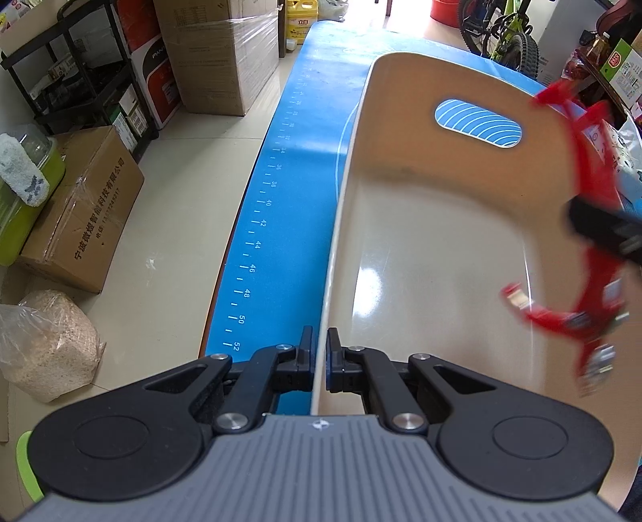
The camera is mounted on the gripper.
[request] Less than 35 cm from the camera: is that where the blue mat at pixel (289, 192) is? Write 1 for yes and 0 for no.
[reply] 1
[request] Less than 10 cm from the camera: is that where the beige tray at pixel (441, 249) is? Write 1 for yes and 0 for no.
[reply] 0
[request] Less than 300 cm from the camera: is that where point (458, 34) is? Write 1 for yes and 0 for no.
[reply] 1
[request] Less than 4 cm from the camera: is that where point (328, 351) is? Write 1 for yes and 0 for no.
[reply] 0
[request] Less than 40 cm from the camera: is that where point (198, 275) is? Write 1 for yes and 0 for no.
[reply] 0
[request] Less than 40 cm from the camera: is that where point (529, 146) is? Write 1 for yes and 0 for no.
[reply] 1
